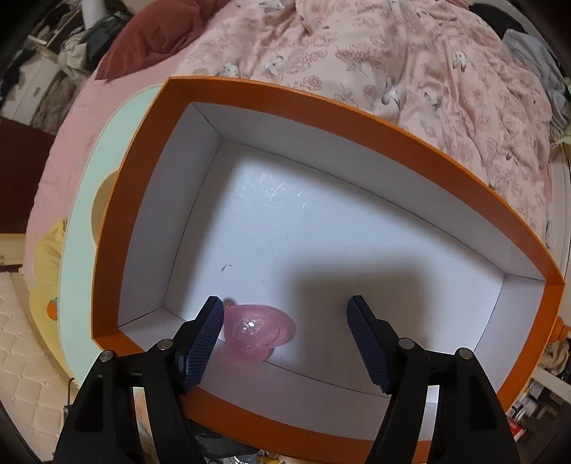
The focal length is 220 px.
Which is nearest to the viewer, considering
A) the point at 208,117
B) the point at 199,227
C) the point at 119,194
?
the point at 119,194

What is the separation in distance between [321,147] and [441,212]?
69mm

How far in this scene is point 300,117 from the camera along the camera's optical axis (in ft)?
0.236

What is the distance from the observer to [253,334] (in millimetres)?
118

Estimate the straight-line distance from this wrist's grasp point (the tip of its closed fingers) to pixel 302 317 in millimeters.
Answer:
13

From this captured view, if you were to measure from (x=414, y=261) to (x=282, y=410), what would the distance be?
11.1 cm

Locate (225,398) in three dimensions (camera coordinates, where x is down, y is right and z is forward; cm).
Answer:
(7.3, -2.8, 8.1)

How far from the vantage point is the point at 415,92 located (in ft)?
0.926

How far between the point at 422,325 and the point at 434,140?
1.066 ft

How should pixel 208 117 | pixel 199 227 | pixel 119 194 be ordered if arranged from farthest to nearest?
1. pixel 199 227
2. pixel 208 117
3. pixel 119 194

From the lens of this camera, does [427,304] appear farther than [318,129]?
Yes

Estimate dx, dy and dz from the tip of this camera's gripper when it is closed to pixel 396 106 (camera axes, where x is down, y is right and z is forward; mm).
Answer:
(-242, 166, 124)

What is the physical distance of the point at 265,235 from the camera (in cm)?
12.3

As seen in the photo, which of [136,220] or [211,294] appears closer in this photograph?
[136,220]

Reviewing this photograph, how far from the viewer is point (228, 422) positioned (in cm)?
6.7

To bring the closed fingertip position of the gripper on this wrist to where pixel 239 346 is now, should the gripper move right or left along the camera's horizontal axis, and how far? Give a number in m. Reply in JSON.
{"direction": "left", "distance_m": 0.028}

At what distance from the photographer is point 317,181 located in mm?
118

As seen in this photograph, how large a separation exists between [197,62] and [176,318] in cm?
45.9

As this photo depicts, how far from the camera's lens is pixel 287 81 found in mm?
220

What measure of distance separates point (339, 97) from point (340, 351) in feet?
0.857

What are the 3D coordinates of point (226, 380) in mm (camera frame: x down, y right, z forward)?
(71, -31, 94)

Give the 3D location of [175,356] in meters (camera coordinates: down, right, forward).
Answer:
(0.042, -0.040, 0.066)

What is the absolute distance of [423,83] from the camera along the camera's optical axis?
0.929 ft

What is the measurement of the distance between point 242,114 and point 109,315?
11.5cm

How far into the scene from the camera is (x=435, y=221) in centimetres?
10.5

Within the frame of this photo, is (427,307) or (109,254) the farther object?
(427,307)

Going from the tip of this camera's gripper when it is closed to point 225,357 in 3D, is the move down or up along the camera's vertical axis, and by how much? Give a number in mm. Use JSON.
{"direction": "down", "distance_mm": 31}
